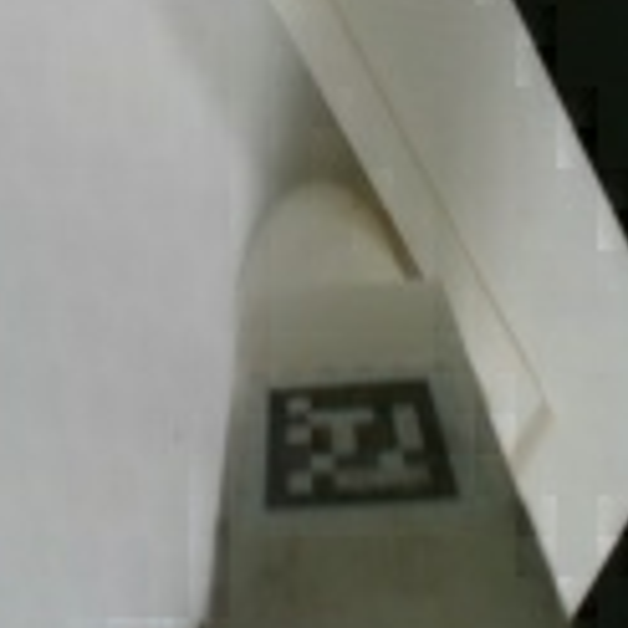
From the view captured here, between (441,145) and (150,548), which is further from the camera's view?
(150,548)

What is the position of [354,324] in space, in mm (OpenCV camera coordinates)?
(5, 1, 103)

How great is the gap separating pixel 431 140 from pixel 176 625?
3.13 inches

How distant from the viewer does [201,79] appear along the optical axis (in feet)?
0.483

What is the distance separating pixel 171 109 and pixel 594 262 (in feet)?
0.251

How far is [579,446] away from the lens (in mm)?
144

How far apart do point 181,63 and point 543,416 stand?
74 mm

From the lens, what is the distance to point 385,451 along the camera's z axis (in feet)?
0.274

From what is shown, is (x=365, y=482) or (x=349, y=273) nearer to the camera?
(x=365, y=482)

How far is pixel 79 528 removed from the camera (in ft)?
0.523

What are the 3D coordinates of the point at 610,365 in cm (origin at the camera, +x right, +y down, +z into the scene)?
(5.2, 0.5, 14.2)

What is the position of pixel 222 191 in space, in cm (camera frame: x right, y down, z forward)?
(-1.7, -1.3, 15.2)

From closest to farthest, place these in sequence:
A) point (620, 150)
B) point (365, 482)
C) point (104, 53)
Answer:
point (365, 482) < point (104, 53) < point (620, 150)

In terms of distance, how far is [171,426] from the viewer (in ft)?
0.520

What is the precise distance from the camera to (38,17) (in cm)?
14.1

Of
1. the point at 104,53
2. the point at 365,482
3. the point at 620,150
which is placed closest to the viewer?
the point at 365,482

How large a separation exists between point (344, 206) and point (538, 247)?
3.6cm

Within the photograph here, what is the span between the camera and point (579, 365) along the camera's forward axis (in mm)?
141

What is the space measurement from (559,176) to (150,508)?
0.085 meters

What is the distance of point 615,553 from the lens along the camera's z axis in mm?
181

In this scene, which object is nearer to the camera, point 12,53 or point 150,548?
point 12,53

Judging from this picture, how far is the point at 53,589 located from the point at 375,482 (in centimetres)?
10.2

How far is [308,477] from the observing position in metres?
0.081
